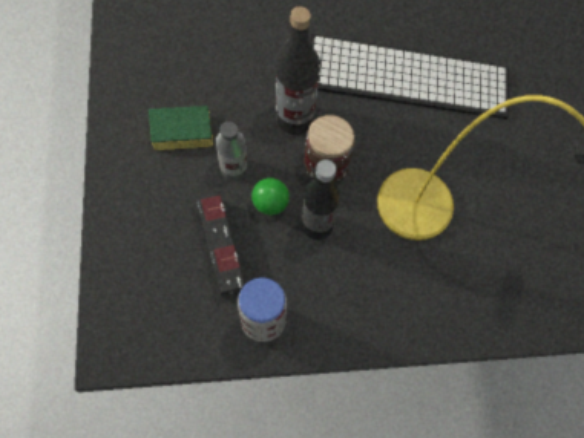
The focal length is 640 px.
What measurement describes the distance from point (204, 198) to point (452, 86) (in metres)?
0.572

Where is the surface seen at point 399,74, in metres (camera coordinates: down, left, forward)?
(-0.306, -0.228, 1.358)

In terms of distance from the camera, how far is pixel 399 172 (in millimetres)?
1265

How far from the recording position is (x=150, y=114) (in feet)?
4.193

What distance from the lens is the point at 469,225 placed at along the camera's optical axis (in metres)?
1.243

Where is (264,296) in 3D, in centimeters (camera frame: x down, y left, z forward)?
(12.3, 4.2, 103.0)

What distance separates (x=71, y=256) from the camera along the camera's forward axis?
2.100 metres

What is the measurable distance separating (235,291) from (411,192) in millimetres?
391

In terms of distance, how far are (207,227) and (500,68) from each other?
0.721 meters

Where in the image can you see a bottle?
[232, 152]

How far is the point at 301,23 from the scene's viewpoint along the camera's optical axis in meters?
1.046

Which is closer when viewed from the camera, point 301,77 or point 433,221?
point 301,77

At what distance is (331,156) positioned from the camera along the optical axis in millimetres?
1178

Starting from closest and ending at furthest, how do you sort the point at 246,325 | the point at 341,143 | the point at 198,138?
the point at 246,325 < the point at 341,143 < the point at 198,138

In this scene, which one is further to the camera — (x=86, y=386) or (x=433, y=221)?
(x=433, y=221)

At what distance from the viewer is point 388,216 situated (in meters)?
1.226

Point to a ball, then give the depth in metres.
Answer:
(270, 196), 1.185 metres

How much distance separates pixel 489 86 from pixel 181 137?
2.120ft

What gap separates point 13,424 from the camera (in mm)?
1900
